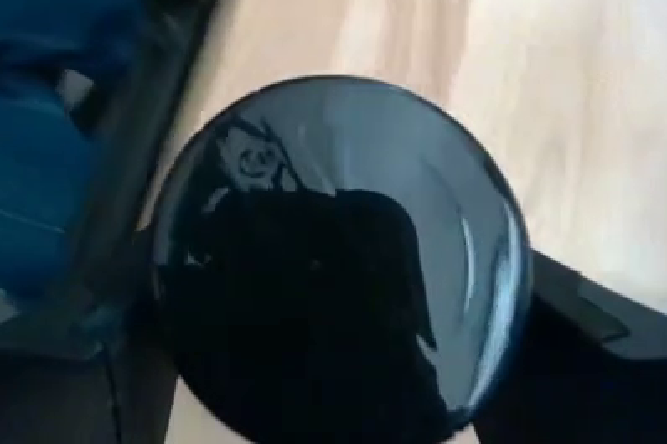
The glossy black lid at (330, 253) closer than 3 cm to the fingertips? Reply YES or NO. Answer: NO.
